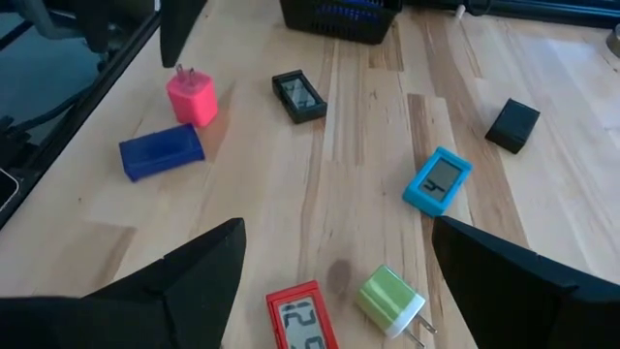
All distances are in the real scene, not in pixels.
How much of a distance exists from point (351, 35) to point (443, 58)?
0.408 feet

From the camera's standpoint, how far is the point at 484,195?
0.282 metres

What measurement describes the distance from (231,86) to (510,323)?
0.333 m

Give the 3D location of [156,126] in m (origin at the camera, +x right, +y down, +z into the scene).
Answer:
(-0.155, -0.046, 0.302)

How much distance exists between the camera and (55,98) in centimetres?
147.1

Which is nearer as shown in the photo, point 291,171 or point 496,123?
point 291,171

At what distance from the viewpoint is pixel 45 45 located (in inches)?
66.83

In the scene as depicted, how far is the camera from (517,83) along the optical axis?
0.389 m

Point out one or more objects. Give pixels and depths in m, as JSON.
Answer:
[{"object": "crowded red clock", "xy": [305, 317], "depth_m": 0.199}]

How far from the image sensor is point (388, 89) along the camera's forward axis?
362 millimetres

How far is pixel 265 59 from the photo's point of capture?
0.379 metres

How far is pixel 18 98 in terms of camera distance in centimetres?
145.8

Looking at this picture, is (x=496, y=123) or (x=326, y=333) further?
(x=496, y=123)

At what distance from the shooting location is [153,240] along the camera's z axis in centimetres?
23.4

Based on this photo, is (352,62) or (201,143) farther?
(352,62)

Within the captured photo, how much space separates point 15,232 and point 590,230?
1.512 feet

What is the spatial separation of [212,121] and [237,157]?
54 millimetres

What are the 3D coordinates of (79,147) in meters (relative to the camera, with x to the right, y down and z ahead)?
(-0.213, -0.023, 0.280)
